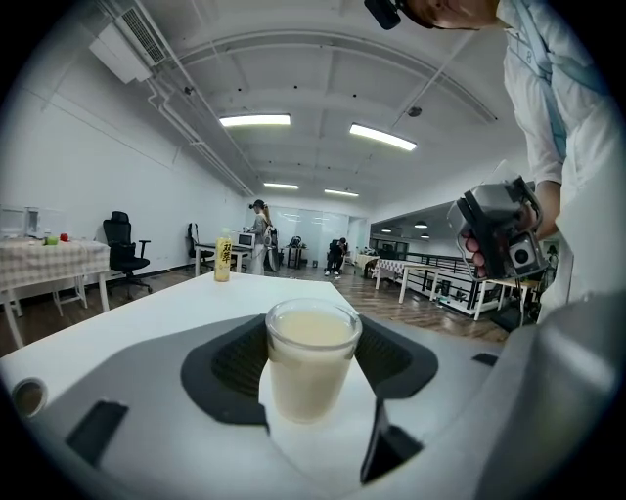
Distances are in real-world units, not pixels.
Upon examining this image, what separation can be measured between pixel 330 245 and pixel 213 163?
444.2 cm

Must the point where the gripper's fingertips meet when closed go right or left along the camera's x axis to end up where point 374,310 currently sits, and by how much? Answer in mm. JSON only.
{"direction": "right", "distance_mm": 1001}

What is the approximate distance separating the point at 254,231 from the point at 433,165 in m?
4.22

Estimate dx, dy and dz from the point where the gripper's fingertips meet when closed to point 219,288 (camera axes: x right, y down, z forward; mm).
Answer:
(-338, 94, 355)

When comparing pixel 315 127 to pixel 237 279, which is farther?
pixel 315 127

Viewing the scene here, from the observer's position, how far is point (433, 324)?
1.62 metres

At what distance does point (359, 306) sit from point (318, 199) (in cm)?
458.3

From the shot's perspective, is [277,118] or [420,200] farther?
[420,200]

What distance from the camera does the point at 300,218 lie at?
585.0cm

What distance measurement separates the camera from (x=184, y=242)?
112.16 inches

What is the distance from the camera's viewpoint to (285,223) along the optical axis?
5834 mm

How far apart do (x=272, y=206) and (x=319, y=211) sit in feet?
6.29

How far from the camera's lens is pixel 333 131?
3.02 metres

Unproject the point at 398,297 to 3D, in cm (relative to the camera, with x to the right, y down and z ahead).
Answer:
(186.3, 109.1, 284.7)

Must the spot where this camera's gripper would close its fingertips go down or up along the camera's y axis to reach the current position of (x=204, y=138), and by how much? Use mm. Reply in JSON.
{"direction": "up", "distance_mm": 2595}

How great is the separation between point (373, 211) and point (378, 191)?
33.14 inches

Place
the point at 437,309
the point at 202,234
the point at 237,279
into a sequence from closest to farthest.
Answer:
the point at 237,279 → the point at 437,309 → the point at 202,234

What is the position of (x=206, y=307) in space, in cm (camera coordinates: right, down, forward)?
(-27.8, 15.8, 32.5)

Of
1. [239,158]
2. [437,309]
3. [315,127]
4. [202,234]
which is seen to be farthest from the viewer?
[239,158]

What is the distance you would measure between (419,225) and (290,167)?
5.42 meters

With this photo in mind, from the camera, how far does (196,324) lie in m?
0.24

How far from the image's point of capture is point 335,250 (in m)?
5.20

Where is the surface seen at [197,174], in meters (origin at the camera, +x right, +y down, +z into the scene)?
(-2.852, -1.810, 2.886)

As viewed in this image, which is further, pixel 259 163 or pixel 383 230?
pixel 383 230

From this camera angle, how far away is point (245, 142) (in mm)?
3506

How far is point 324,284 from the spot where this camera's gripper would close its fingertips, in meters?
0.64

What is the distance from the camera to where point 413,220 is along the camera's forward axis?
5.27 metres
